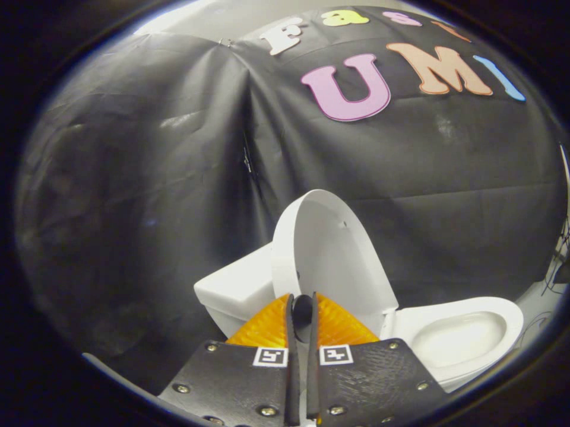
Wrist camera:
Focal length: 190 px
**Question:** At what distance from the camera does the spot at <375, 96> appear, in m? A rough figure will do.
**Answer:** Approx. 0.51 m

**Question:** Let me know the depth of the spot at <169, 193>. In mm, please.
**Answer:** Approx. 526 mm

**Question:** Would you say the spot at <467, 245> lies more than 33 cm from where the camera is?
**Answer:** Yes

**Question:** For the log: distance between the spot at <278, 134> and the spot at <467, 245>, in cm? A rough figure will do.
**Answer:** Approx. 85 cm

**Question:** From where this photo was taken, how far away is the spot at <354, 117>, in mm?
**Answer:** Approx. 584 mm

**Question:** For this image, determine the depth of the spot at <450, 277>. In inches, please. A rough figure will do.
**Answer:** Approx. 19 in

